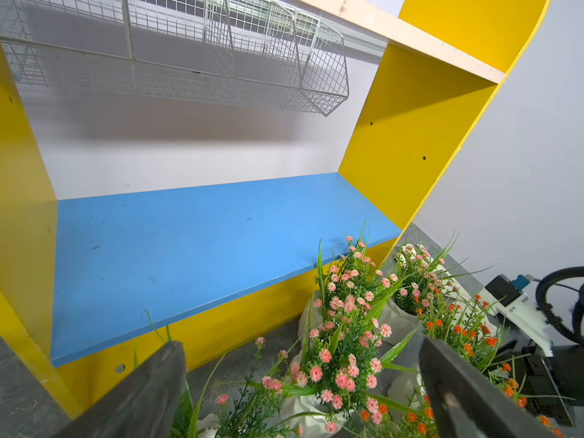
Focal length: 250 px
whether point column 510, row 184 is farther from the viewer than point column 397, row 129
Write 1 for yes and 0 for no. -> 1
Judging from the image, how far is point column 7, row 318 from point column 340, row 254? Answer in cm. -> 33.1 cm
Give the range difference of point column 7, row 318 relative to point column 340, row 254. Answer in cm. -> -21.4 cm
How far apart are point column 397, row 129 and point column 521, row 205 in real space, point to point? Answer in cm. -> 39.9 cm
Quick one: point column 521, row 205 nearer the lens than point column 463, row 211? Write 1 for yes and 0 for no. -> 1
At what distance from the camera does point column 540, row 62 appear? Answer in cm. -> 52.5 cm
